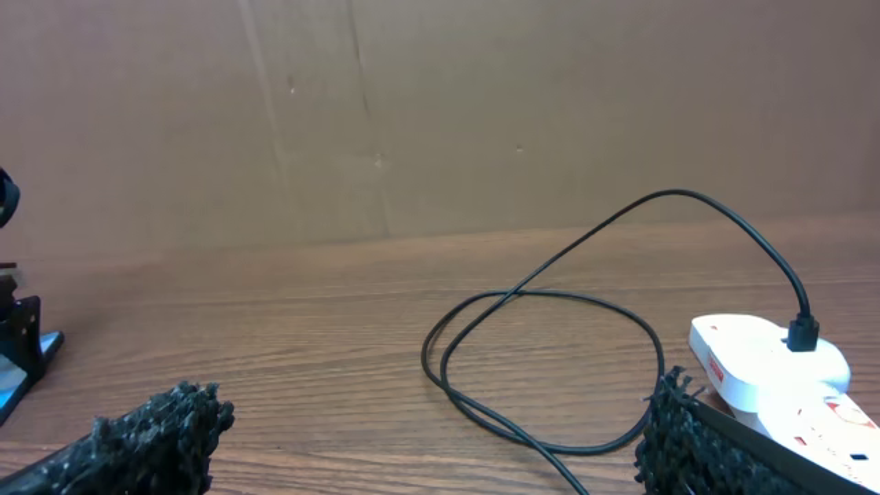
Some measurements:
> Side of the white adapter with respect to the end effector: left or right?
Right.
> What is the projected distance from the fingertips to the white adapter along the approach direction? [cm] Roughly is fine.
~13 cm.
